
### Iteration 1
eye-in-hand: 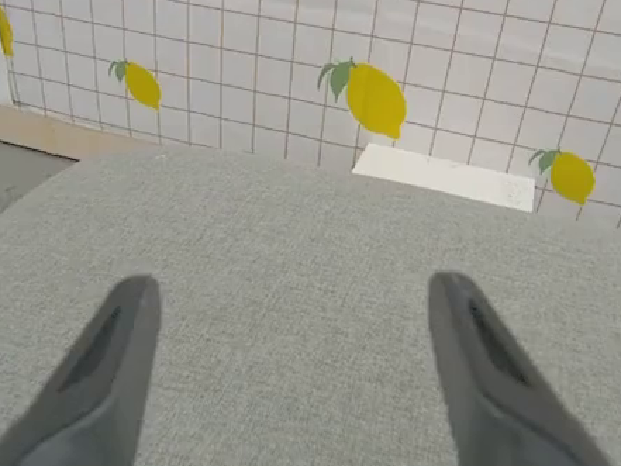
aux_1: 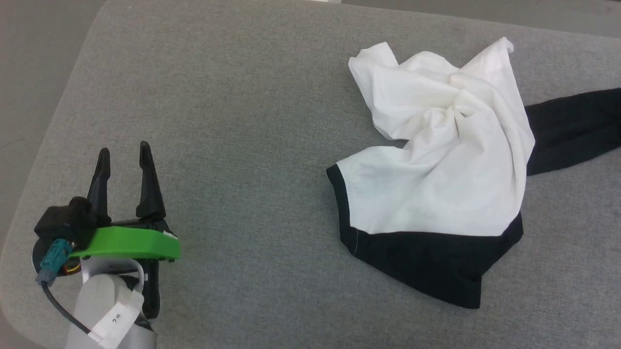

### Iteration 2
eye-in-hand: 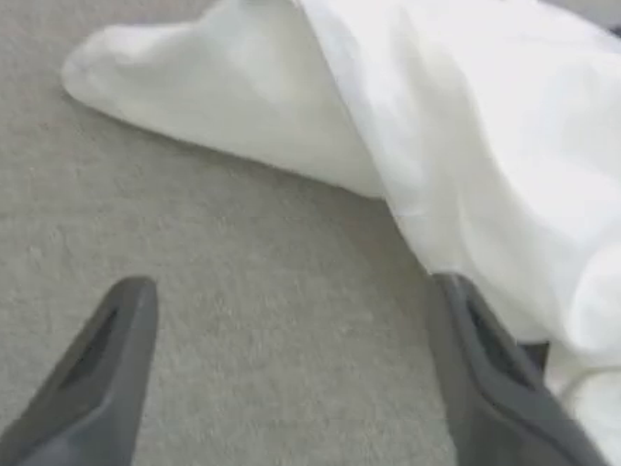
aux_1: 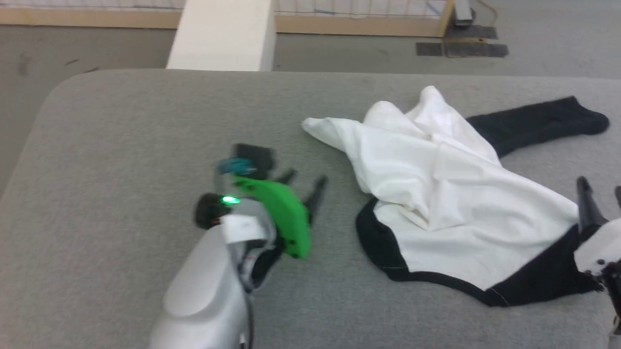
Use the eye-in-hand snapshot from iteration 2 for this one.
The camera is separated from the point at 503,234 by 18.7 centimeters.
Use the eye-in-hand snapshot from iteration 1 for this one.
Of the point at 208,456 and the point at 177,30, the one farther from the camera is the point at 177,30.
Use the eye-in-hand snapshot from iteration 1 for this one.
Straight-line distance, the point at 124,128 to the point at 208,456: 88.2 centimeters.
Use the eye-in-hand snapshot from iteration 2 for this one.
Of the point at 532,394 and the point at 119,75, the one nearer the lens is the point at 532,394.
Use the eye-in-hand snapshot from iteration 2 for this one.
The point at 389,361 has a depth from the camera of 20.8 centimeters.
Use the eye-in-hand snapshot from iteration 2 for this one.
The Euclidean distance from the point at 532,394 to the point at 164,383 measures 11.2 centimeters.
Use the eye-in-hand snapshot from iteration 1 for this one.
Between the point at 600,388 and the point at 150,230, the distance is 21.9 centimeters.
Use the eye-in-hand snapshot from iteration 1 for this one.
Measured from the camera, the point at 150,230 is 35.4 centimeters away.
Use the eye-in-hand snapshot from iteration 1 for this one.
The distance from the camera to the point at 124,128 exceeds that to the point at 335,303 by 74.0 centimeters.
